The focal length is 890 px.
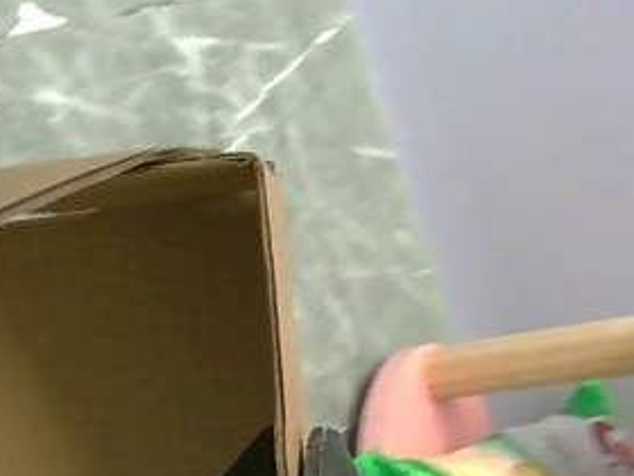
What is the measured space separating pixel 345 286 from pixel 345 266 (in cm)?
1.2

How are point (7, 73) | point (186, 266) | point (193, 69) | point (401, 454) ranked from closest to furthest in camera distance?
1. point (186, 266)
2. point (7, 73)
3. point (193, 69)
4. point (401, 454)

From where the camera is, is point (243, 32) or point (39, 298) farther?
point (243, 32)

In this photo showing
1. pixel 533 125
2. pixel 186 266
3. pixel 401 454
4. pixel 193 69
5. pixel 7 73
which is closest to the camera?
pixel 186 266

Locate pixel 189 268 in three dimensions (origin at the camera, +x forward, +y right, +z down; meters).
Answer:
(0.168, -0.024, 0.006)

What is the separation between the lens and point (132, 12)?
37.5 cm

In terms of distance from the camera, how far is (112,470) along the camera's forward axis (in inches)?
6.95

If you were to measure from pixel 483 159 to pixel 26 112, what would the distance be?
353 mm

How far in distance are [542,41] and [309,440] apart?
0.47 meters

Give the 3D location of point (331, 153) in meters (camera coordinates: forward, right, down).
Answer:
(0.511, 0.008, -0.047)

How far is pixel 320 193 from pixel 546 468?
19.0 centimetres

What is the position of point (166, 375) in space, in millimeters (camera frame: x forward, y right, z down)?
(172, -29, 27)

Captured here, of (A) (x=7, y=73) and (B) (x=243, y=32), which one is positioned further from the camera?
(B) (x=243, y=32)

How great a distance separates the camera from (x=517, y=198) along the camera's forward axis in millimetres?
594

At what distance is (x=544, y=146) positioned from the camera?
1.886 feet

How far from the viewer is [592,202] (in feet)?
1.88

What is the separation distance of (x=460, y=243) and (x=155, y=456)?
46.7 cm

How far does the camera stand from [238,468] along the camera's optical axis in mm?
118

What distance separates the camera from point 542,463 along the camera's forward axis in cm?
46.6

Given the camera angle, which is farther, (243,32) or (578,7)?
(578,7)

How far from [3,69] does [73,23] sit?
0.152 feet

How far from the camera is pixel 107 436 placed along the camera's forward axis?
0.18 m

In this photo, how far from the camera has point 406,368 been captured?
475mm
